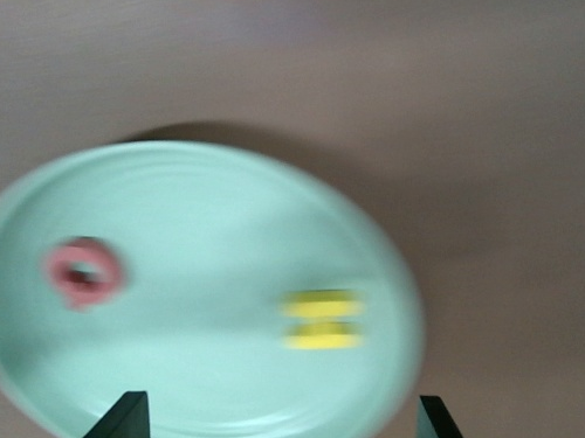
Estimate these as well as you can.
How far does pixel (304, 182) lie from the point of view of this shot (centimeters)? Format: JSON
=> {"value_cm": 17.2}
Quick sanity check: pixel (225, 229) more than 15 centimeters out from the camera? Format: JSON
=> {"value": true}
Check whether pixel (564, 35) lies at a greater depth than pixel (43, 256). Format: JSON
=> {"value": false}
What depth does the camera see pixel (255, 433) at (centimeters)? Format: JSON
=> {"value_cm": 25.5}
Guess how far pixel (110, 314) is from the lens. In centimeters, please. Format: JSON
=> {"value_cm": 22.8}
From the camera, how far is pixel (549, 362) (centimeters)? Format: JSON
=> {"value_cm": 23.5}
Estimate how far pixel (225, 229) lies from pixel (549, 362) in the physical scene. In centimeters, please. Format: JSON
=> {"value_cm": 18.8}
